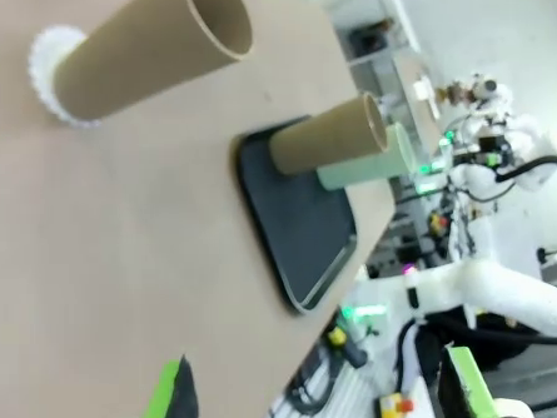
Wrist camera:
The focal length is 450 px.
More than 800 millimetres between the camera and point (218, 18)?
No.
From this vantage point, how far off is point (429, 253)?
Approximately 259.8 centimetres.
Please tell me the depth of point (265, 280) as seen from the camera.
Approximately 56.6 centimetres.
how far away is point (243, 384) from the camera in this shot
Approximately 47.0 centimetres.
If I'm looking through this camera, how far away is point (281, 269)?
Approximately 57.7 centimetres.
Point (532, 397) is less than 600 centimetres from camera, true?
Yes.
